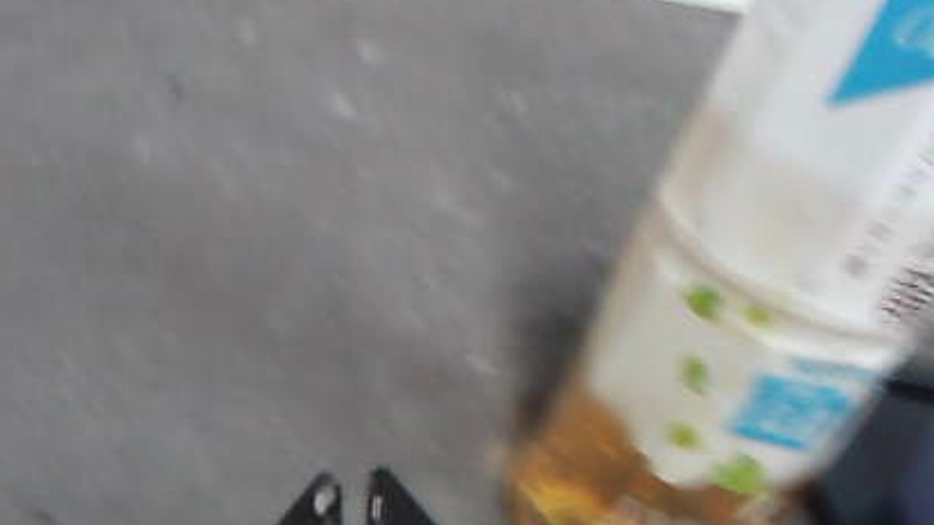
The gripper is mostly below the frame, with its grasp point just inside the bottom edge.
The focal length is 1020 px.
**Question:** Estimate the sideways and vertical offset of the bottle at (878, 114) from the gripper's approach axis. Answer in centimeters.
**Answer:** Right: 9.4 centimeters, up: 3.0 centimeters

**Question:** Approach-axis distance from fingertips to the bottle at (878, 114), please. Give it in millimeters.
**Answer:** 79 millimeters

